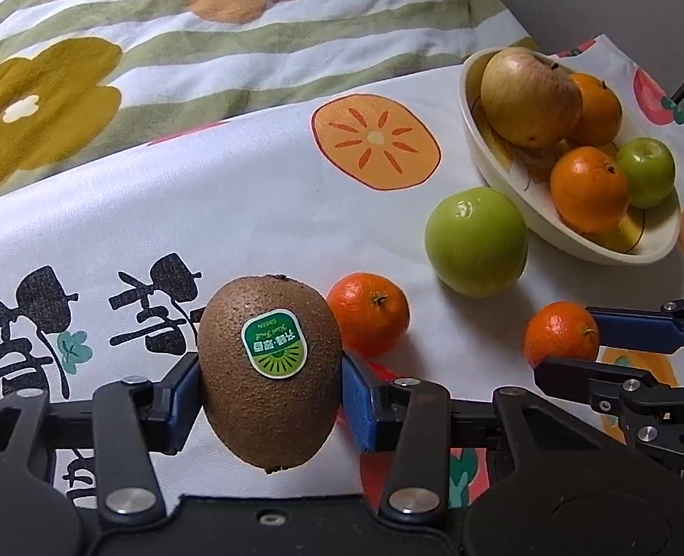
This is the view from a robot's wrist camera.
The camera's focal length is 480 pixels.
How far does pixel [311, 91] sit from pixel [294, 10]?
Options: 19.6 cm | 5.2 cm | 10.1 cm
-> 19.6 cm
From where the camera stands, is pixel [9, 359] or pixel [294, 10] closer?
Options: pixel [9, 359] | pixel [294, 10]
-> pixel [9, 359]
How much farther from the viewer is pixel [0, 91] than pixel [411, 129]?
Options: 3.6 cm | 7.4 cm | 1.8 cm | 14.9 cm
-> 14.9 cm
Depth of pixel [377, 188] from the viewer?
Options: 53.4 cm | 27.8 cm
-> 27.8 cm
